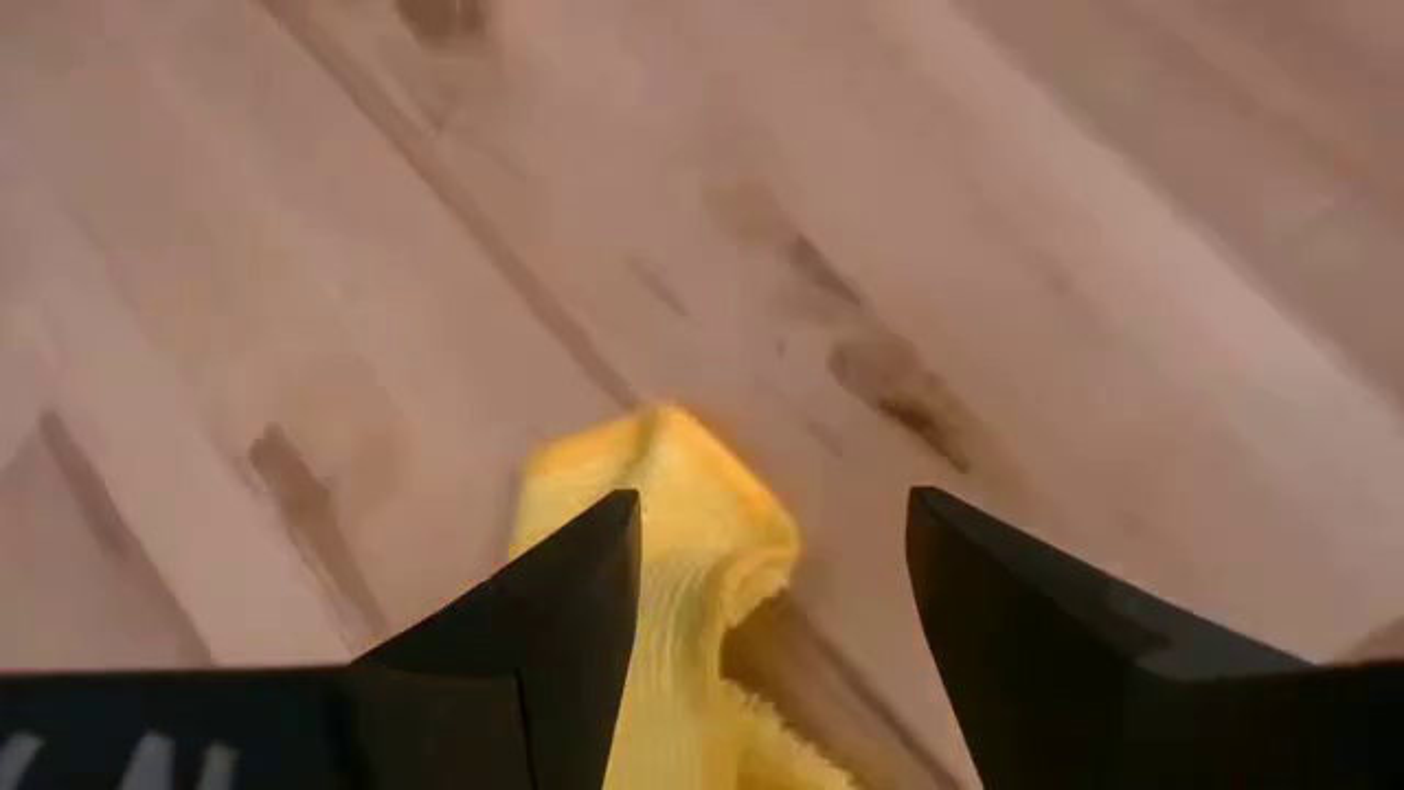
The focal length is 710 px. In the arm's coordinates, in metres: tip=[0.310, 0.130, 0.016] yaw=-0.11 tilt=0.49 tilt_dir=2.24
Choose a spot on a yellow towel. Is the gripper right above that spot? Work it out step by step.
Yellow towel: pixel (683, 582)
Spot straight below the gripper: (818, 497)
Gap right in the picture ≈ -0.024 m
Gap up in the picture ≈ -0.017 m
Picture right, in the arm's axes = (cos(yaw), sin(yaw)) = (cos(-0.11), sin(-0.11)) = (0.994, -0.110)
Picture up, in the arm's axes = (-sin(yaw), cos(yaw)) = (0.110, 0.994)
Move = gap right × picture right + gap up × picture up = -0.024 × (0.994, -0.110) + (-0.017) × (0.110, 0.994) = (-0.026, -0.014) m
Goal = tip + move = (0.310, 0.130) + (-0.026, -0.014) = (0.284, 0.116) m
Length of the move = √((-0.026)² + (-0.014)²) = 0.030 m
Lined up (within 0.02 m)? 0.030 ≥ 0.02, so no
